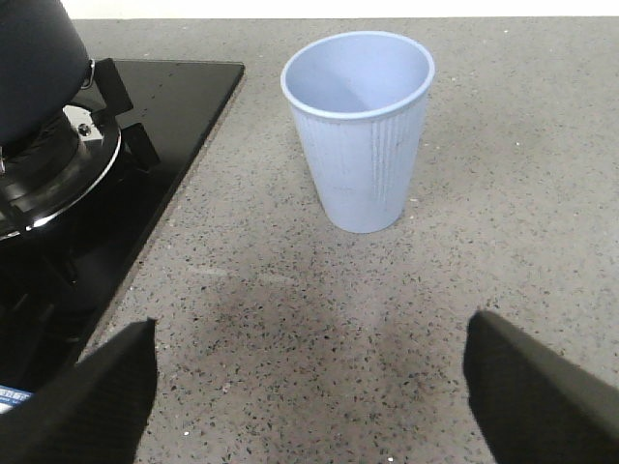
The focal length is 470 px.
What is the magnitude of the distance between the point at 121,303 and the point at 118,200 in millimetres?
91

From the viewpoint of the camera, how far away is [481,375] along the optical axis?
0.108 meters

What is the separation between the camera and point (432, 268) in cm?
29.5

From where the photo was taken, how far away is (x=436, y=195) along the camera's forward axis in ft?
1.097

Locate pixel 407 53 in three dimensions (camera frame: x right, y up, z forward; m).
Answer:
(0.054, 0.096, 0.271)

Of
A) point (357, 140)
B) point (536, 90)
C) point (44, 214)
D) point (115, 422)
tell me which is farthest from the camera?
point (536, 90)

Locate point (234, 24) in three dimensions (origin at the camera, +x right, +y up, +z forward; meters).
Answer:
(-0.090, 0.227, 0.547)

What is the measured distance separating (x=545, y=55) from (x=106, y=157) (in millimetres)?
392

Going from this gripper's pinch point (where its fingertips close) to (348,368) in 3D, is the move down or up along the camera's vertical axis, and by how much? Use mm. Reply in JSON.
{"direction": "down", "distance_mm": 48}

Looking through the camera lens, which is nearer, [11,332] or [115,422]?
[115,422]

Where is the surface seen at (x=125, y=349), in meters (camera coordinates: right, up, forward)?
(-0.039, -0.026, 0.098)

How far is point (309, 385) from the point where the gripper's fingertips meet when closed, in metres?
0.148

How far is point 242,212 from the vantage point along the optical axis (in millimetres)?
347

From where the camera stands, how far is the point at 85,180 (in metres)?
0.371

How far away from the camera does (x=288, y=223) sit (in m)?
0.334

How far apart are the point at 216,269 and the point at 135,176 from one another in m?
0.119

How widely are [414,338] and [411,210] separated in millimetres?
98

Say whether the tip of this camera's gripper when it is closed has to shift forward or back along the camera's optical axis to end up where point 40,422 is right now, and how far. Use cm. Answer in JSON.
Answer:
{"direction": "back", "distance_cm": 4.5}

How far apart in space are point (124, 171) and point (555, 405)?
36.6 cm

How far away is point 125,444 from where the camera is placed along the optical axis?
0.323ft

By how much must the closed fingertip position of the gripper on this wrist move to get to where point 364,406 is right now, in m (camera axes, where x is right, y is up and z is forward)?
(0.026, -0.063, 0.127)

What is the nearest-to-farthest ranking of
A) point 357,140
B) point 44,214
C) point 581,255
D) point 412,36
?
point 357,140 < point 581,255 < point 44,214 < point 412,36

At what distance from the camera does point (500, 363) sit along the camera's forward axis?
0.099m

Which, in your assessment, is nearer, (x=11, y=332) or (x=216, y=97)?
(x=11, y=332)

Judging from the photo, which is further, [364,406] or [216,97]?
[216,97]

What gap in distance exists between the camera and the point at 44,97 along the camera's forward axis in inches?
12.68

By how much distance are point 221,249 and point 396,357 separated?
0.453ft
